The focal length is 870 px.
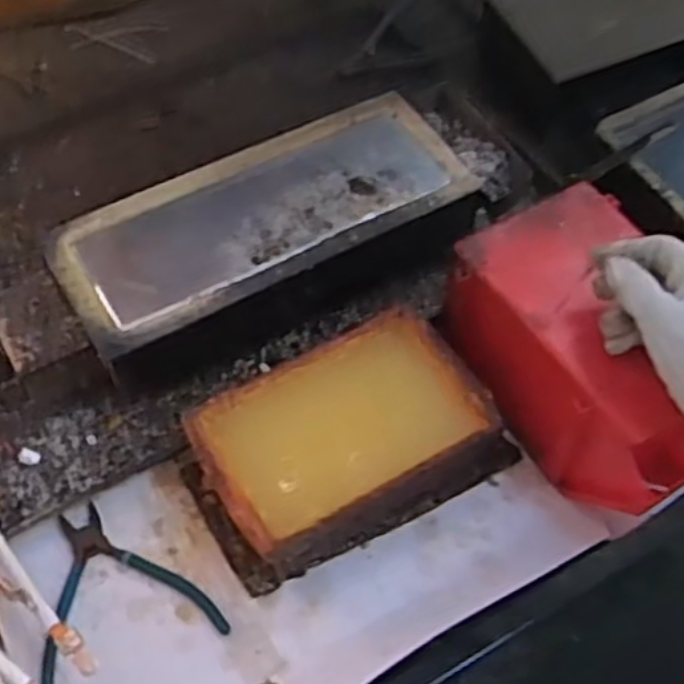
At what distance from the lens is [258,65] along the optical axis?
955 millimetres

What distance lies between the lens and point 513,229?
2.199ft

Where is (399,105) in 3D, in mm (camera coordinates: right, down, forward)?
(52, -211, 790)

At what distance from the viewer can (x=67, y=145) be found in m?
0.869

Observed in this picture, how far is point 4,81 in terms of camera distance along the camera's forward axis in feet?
3.173

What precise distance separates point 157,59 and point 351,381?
51.7cm

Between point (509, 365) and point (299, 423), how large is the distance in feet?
0.538

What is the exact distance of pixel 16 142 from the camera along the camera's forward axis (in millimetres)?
875

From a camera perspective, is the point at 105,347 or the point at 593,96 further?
the point at 593,96

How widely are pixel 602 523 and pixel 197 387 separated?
338 mm

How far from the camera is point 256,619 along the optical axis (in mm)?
606

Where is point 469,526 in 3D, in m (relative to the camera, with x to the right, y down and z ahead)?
(0.097, 0.140, 0.649)

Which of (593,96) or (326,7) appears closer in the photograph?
(593,96)

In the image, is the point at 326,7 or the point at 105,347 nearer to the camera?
the point at 105,347

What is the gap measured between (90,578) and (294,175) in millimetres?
357

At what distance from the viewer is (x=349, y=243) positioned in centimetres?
69.6

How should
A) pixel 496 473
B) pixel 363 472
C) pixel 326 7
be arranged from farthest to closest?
pixel 326 7 > pixel 496 473 > pixel 363 472

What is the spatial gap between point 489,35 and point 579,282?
0.423 meters

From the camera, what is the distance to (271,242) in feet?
2.284

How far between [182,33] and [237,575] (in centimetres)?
65.7

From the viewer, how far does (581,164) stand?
854 mm

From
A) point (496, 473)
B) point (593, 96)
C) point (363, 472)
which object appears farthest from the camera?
point (593, 96)

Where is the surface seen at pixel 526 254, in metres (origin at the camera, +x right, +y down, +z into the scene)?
(0.140, -0.066, 0.655)
